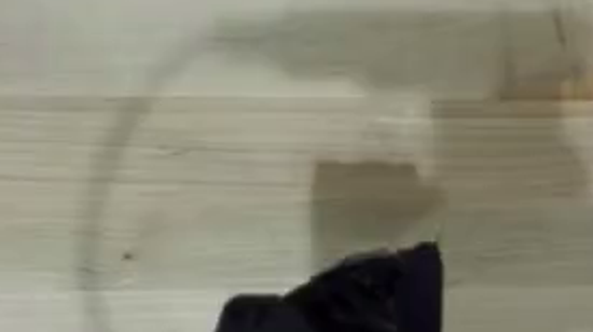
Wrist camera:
[request] depth from camera for the spot at (63, 249)
Report lengths in cm. Return JSON.
[reply] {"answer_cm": 39.8}
[request] Quick sanity check: the spot at (408, 130) more than 50 cm out from the camera? Return JSON.
[reply] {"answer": false}
[request] Distance of the spot at (128, 74) from the lens (cm)? Return JSON.
[reply] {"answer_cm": 38.8}
[request] Depth reading at the spot at (451, 115) (cm)? Return JSON.
[reply] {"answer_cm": 37.2}
[request] Find the distance between the spot at (128, 111) and the camera. Report lengths in cm. Return JSON.
[reply] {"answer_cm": 38.9}
[request] How far off is the spot at (283, 192) from whoever took this picture (cm)? Return JSON.
[reply] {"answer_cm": 38.4}
[request] How far off is the spot at (175, 65) from whoever took this picture (cm)? Return JSON.
[reply] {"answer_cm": 38.5}
[request] Please compute the straight-line distance between the spot at (408, 130) and the spot at (128, 111). Report lengths in cm. Return JSON.
[reply] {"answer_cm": 13.1}
